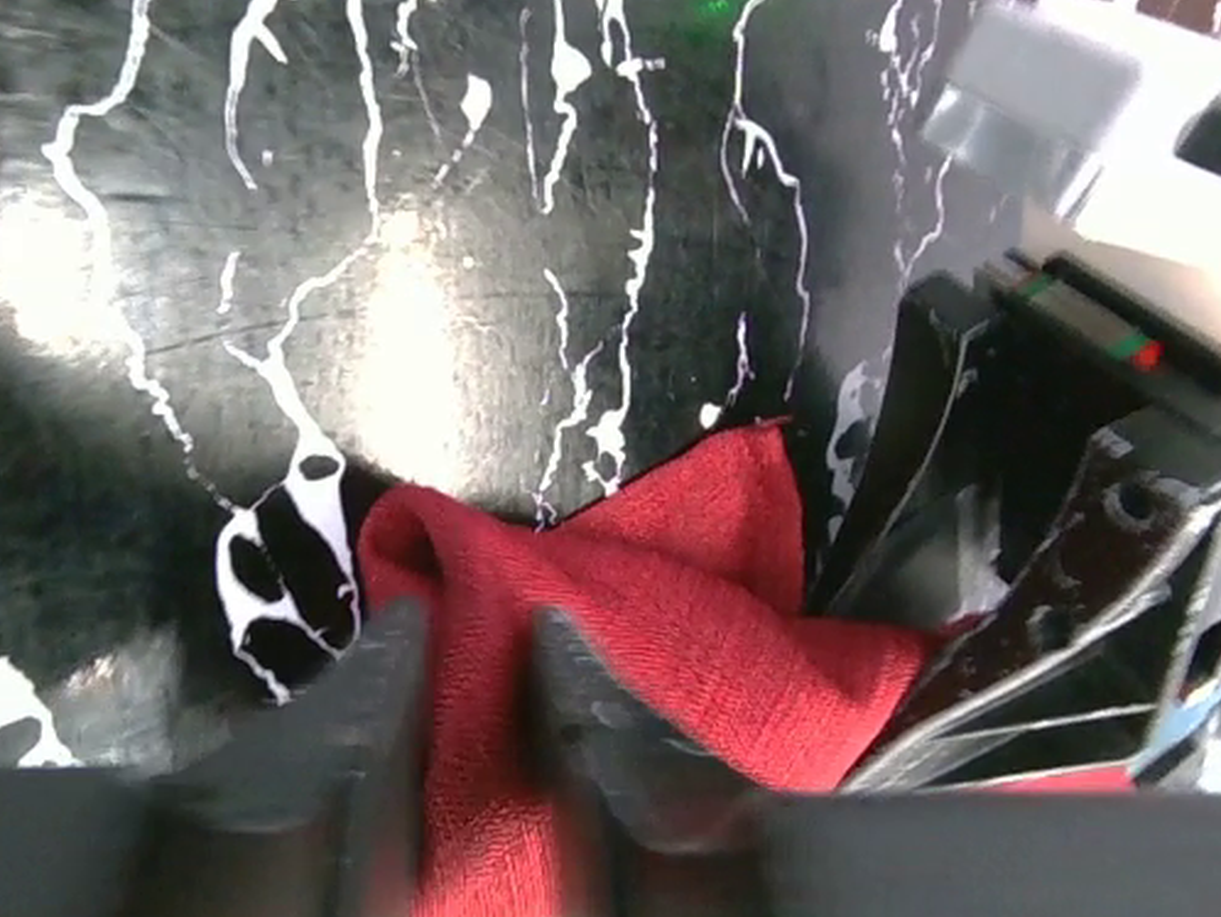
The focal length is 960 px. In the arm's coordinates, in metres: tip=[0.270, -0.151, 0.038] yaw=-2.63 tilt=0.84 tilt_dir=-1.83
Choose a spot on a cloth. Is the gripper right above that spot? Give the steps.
Cloth: pixel (680, 572)
Where the gripper would land: (484, 625)
Gap right in the picture ≈ 0.057 m
Gap up in the picture ≈ -0.008 m (measured in the arm's xy plane; from this camera angle, the point appears above the landing spot)
Picture right, in the arm's axes = (cos(yaw), sin(yaw)) = (cos(-2.63), sin(-2.63)) = (-0.872, -0.490)
Picture up, in the arm's axes = (-sin(yaw), cos(yaw)) = (0.490, -0.872)
Move = gap right * picture right + gap up * picture up = 0.057 * (-0.872, -0.490) + (-0.008) * (0.490, -0.872) = (-0.054, -0.021) m
New position = tip + move = (0.270, -0.151) + (-0.054, -0.021) = (0.216, -0.172) m
Distance to move = sqrt((-0.054)^2 + (-0.021)^2) = 0.058 m
Lined up (within 0.02 m)? 0.058 >= 0.02, so no
